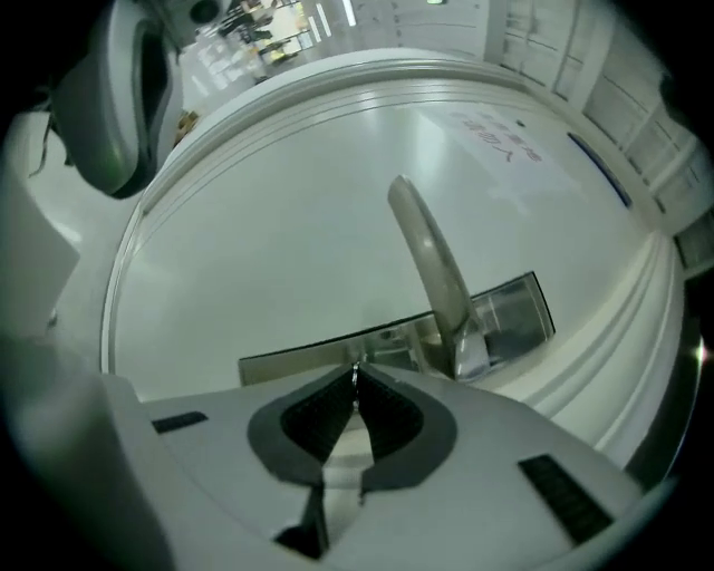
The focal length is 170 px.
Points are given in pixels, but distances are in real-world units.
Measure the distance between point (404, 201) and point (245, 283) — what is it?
19.1 centimetres

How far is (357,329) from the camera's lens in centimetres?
14.6

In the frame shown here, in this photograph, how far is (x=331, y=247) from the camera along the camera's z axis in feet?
0.582

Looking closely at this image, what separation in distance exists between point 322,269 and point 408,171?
17.4cm

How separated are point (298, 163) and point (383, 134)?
15.6cm

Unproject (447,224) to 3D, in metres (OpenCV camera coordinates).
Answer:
(0.098, -0.064, 0.164)

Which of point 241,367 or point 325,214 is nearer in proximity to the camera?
point 241,367

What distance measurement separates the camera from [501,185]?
0.169 metres

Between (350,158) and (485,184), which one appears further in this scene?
(350,158)

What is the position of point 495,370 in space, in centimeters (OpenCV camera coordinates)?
(12.0, 7.6, 11.2)

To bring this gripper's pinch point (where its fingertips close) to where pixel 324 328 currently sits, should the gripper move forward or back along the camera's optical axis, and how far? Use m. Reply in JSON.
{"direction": "forward", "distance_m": 0.045}

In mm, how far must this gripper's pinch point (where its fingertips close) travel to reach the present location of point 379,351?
34

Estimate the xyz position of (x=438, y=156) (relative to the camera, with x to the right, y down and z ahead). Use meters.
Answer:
(0.120, -0.186, 0.199)

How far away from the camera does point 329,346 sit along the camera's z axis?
0.459 feet

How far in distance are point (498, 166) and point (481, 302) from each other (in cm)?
22.5

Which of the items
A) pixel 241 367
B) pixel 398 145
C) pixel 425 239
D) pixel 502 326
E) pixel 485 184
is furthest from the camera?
pixel 398 145

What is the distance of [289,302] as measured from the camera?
0.165 meters

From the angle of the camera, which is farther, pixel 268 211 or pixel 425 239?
pixel 268 211

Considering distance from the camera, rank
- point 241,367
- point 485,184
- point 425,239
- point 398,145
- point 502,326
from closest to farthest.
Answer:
point 425,239 < point 502,326 < point 241,367 < point 485,184 < point 398,145

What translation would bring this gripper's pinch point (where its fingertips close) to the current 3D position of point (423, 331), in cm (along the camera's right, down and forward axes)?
(6.0, -1.4, 2.1)

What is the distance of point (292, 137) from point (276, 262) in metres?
0.315

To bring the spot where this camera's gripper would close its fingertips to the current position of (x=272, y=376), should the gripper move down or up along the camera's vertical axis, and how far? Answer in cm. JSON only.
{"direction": "down", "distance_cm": 3.5}

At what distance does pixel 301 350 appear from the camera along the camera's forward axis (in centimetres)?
14.3

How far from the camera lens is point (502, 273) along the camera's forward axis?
0.456 feet

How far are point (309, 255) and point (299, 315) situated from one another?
0.211 feet

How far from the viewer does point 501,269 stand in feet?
0.461

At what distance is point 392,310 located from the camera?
14.7cm
